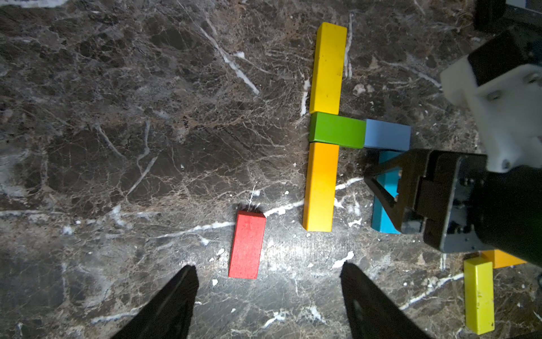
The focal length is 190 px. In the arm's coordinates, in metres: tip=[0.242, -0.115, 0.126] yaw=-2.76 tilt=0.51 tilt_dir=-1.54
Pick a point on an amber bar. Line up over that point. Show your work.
Amber bar: pixel (319, 187)
Going straight down, the gripper lands at: (247, 218)
Gap right in the picture ≈ 0.078 m
Gap up in the picture ≈ 0.029 m
Picture right, in the arm's axes = (cos(yaw), sin(yaw)) = (cos(-2.76), sin(-2.76)) = (-0.928, -0.372)
Picture up, in the arm's axes = (-sin(yaw), cos(yaw)) = (0.372, -0.928)
Move = gap right * picture right + gap up * picture up = 0.078 * (-0.928, -0.372) + 0.029 * (0.372, -0.928) = (-0.062, -0.056) m
New position = tip + move = (0.242, -0.115) + (-0.062, -0.056) = (0.180, -0.171) m
Length of the move = sqrt((-0.062)^2 + (-0.056)^2) = 0.084 m
Lined up already (within 0.02 m)? 0.084 >= 0.02, so no
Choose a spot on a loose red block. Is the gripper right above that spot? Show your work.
Loose red block: pixel (247, 245)
Going straight down, the gripper lands at: (247, 218)
Gap right in the picture ≈ 0.001 m
Gap up in the picture ≈ -0.025 m
Picture right, in the arm's axes = (cos(yaw), sin(yaw)) = (cos(-2.76), sin(-2.76)) = (-0.928, -0.372)
Picture up, in the arm's axes = (-sin(yaw), cos(yaw)) = (0.372, -0.928)
Move = gap right * picture right + gap up * picture up = 0.001 * (-0.928, -0.372) + (-0.025) * (0.372, -0.928) = (-0.010, 0.023) m
New position = tip + move = (0.242, -0.115) + (-0.010, 0.023) = (0.232, -0.092) m
Length of the move = sqrt((-0.010)^2 + 0.023^2) = 0.025 m
Lined up (within 0.02 m)? 0.025 >= 0.02, so no
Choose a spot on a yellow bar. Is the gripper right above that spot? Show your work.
Yellow bar: pixel (327, 67)
Going straight down, the gripper lands at: (247, 218)
Gap right in the picture ≈ 0.087 m
Gap up in the picture ≈ 0.150 m
Picture right, in the arm's axes = (cos(yaw), sin(yaw)) = (cos(-2.76), sin(-2.76)) = (-0.928, -0.372)
Picture up, in the arm's axes = (-sin(yaw), cos(yaw)) = (0.372, -0.928)
Move = gap right * picture right + gap up * picture up = 0.087 * (-0.928, -0.372) + 0.150 * (0.372, -0.928) = (-0.025, -0.172) m
New position = tip + move = (0.242, -0.115) + (-0.025, -0.172) = (0.217, -0.287) m
Length of the move = sqrt((-0.025)^2 + (-0.172)^2) = 0.174 m
Lined up (within 0.02 m)? 0.174 >= 0.02, so no
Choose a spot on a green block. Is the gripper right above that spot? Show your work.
Green block: pixel (336, 130)
Going straight down, the gripper lands at: (247, 218)
Gap right in the picture ≈ 0.098 m
Gap up in the picture ≈ 0.086 m
Picture right, in the arm's axes = (cos(yaw), sin(yaw)) = (cos(-2.76), sin(-2.76)) = (-0.928, -0.372)
Picture up, in the arm's axes = (-sin(yaw), cos(yaw)) = (0.372, -0.928)
Move = gap right * picture right + gap up * picture up = 0.098 * (-0.928, -0.372) + 0.086 * (0.372, -0.928) = (-0.059, -0.116) m
New position = tip + move = (0.242, -0.115) + (-0.059, -0.116) = (0.183, -0.231) m
Length of the move = sqrt((-0.059)^2 + (-0.116)^2) = 0.130 m
Lined up (within 0.02 m)? 0.130 >= 0.02, so no
